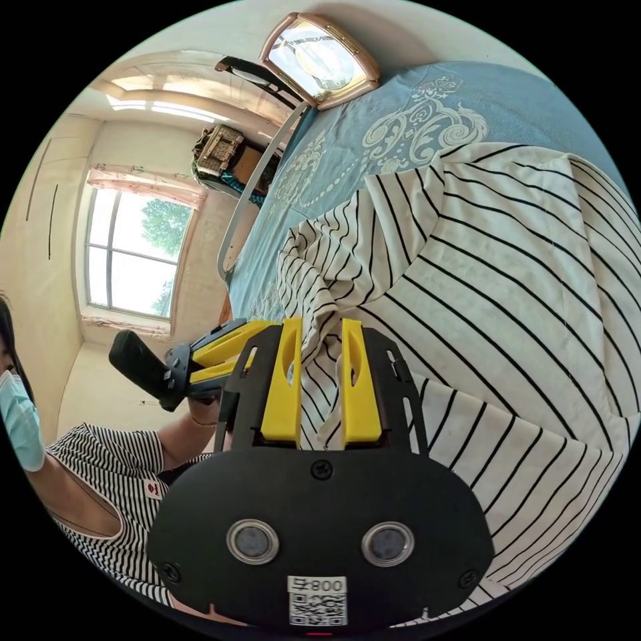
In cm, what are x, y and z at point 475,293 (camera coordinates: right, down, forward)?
(12.1, -2.5, 11.5)

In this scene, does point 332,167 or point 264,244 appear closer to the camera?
point 332,167

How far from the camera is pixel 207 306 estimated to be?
3.12 meters

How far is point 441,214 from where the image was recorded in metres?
0.14

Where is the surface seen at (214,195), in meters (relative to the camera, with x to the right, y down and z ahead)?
(-1.491, -1.828, 2.018)

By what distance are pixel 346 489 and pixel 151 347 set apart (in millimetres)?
4551

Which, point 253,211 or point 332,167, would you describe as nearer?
point 332,167

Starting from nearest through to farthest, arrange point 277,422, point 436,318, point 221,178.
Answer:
point 277,422, point 436,318, point 221,178

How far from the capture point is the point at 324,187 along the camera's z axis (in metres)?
0.33

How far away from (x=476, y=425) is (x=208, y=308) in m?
3.78

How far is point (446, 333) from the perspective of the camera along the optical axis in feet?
0.43

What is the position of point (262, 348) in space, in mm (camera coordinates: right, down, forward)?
(-29, 12, 92)

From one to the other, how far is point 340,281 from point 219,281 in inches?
130.29

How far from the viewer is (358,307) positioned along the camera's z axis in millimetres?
205

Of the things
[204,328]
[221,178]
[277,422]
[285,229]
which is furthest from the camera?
[204,328]

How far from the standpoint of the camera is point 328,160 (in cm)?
33.9

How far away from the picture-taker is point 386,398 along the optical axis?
71 mm

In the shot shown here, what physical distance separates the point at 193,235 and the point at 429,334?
3234 millimetres

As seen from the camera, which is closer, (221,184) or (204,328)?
(221,184)

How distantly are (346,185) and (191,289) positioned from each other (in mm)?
3424

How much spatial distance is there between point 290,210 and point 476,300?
464 millimetres

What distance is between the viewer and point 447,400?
4.63 inches

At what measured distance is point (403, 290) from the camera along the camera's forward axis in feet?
0.55
